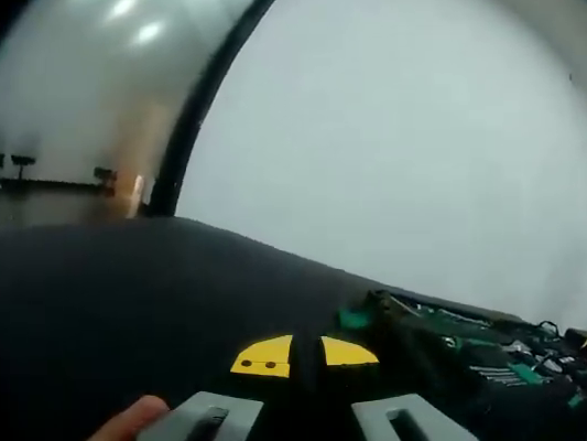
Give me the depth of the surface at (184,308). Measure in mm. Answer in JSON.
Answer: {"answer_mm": 180}
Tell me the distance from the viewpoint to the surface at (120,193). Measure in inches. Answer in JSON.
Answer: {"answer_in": 17.1}
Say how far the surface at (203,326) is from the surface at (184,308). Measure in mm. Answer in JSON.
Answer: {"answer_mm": 29}
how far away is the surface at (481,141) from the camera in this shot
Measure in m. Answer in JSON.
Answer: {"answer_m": 0.504}
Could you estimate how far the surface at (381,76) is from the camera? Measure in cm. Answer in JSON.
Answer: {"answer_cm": 52.6}
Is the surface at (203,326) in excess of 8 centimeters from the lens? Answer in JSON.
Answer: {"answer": true}
